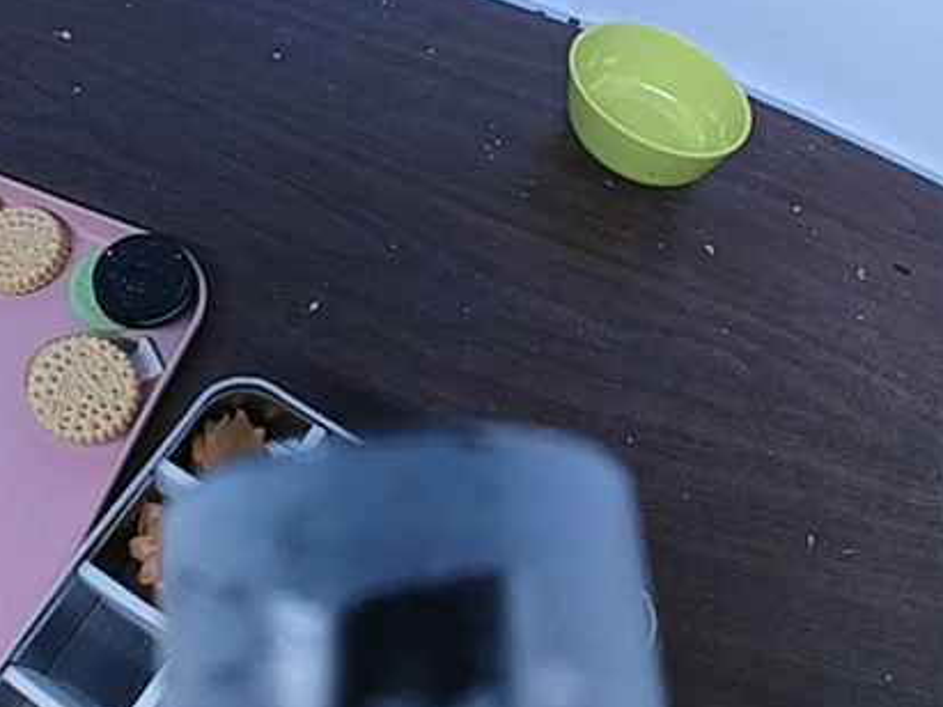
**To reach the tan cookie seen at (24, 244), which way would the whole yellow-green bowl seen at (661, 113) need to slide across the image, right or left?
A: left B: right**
A

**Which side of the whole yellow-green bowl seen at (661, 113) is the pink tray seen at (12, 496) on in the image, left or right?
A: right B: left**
B

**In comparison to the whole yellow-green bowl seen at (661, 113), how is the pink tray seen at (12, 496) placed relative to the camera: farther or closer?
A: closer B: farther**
A

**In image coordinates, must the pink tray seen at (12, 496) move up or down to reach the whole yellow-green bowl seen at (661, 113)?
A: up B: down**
A

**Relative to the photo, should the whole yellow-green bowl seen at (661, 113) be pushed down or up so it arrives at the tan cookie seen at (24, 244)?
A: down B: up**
A

